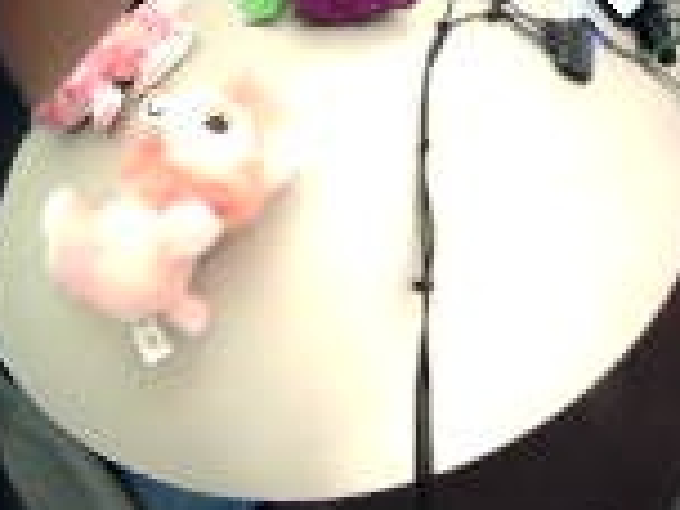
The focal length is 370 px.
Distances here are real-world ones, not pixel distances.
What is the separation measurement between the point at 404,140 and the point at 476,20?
18.3cm

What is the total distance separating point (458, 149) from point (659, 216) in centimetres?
21.8

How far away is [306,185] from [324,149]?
0.033 m

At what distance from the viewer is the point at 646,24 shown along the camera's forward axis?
0.298m

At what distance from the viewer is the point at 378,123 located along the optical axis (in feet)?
0.944

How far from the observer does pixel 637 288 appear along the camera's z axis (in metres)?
0.241

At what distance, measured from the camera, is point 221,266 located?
0.260 metres

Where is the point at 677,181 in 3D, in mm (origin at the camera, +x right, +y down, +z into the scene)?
(355, -74, 268)

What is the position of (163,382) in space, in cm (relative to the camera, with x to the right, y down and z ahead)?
(-13.1, 9.0, 24.1)

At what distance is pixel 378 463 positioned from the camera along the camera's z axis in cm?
22.7

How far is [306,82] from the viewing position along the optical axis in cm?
29.9

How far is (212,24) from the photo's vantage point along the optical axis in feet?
1.051

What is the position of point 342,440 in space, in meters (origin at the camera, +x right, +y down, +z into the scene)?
(-0.006, 0.124, 0.231)

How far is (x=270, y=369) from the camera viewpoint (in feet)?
0.800

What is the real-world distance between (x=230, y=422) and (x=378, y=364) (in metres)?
0.111

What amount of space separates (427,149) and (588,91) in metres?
0.216

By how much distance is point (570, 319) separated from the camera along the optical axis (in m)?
0.240

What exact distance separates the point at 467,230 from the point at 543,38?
0.248 meters
